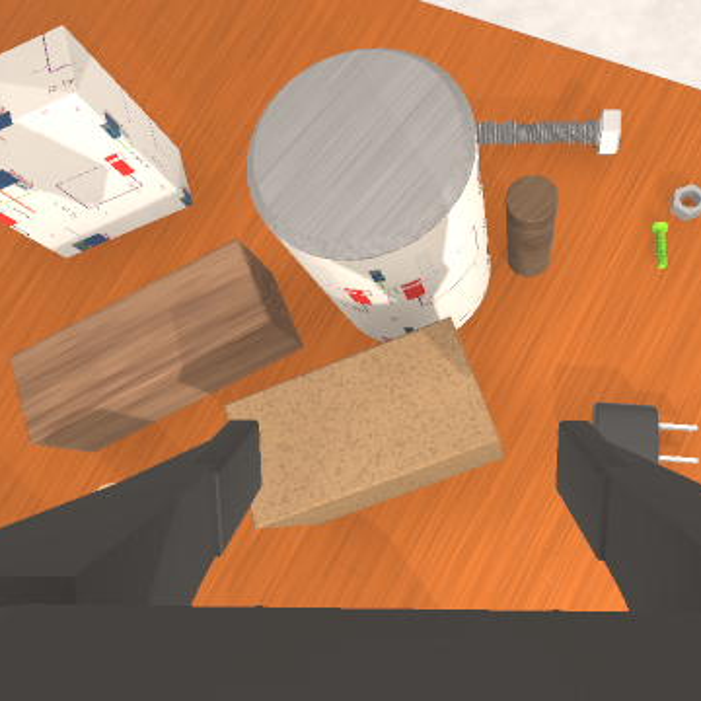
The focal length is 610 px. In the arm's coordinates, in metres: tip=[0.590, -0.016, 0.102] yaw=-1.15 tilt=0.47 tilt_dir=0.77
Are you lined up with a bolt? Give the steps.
Bolt: pixel (661, 244)
Spot straight below the gripper: (425, 463)
Gap right in the image ≈ 0.094 m
Gap up in the image ≈ 0.098 m
Image right, in the arm's axes = (cos(yaw), sin(yaw)) = (cos(-1.15), sin(-1.15)) = (0.408, -0.913)
Image up, in the arm's axes = (-sin(yaw), cos(yaw)) = (0.913, 0.408)
Move = gap right × image right + gap up × image up = 0.094 × (0.408, -0.913) + 0.098 × (0.913, 0.408) = (0.128, -0.046) m
Goal = tip + move = (0.590, -0.016) + (0.128, -0.046) = (0.718, -0.062) m
Distance to move = √(0.128² + (-0.046)²) = 0.136 m
Lined up (within 0.02 m)? 0.136 ≥ 0.02, so no
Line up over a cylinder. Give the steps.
Cylinder: pixel (530, 224)
Spot straight below the gripper: (425, 463)
Gap right in the image ≈ 0.037 m
Gap up in the image ≈ 0.088 m
Image right, in the arm's axes = (cos(yaw), sin(yaw)) = (cos(-1.15), sin(-1.15)) = (0.408, -0.913)
Image up, in the arm's axes = (-sin(yaw), cos(yaw)) = (0.913, 0.408)
Move = gap right × image right + gap up × image up = 0.037 × (0.408, -0.913) + 0.088 × (0.913, 0.408) = (0.095, 0.002) m
Goal = tip + move = (0.590, -0.016) + (0.095, 0.002) = (0.685, -0.014) m
Distance to move = √(0.095² + 0.002²) = 0.095 m
Lined up before the move (within 0.02 m)? 0.095 ≥ 0.02, so no
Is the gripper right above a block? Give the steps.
Block: pixel (154, 351)
Spot straight below the gripper: (425, 463)
Gap right in the image ≈ -0.120 m
Gap up in the image ≈ 0.049 m
Image right, in the arm's axes = (cos(yaw), sin(yaw)) = (cos(-1.15), sin(-1.15)) = (0.408, -0.913)
Image up, in the arm's axes = (-sin(yaw), cos(yaw)) = (0.913, 0.408)
Move = gap right × image right + gap up × image up = -0.120 × (0.408, -0.913) + 0.049 × (0.913, 0.408) = (-0.004, 0.130) m
Goal = tip + move = (0.590, -0.016) + (-0.004, 0.130) = (0.586, 0.114) m
Distance to move = √((-0.004)² + 0.130²) = 0.130 m
Lined up (within 0.02 m)? 0.130 ≥ 0.02, so no
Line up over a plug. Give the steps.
Plug: pixel (635, 429)
Spot straight below the gripper: (425, 463)
Gap right in the image ≈ 0.074 m
Gap up in the image ≈ 0.017 m
Image right, in the arm's axes = (cos(yaw), sin(yaw)) = (cos(-1.15), sin(-1.15)) = (0.408, -0.913)
Image up, in the arm's axes = (-sin(yaw), cos(yaw)) = (0.913, 0.408)
Move = gap right × image right + gap up × image up = 0.074 × (0.408, -0.913) + 0.017 × (0.913, 0.408) = (0.046, -0.061) m
Goal = tip + move = (0.590, -0.016) + (0.046, -0.061) = (0.636, -0.077) m
Distance to move = √(0.046² + (-0.061)²) = 0.076 m
Lined up before the move (within 0.02 m)? 0.076 ≥ 0.02, so no
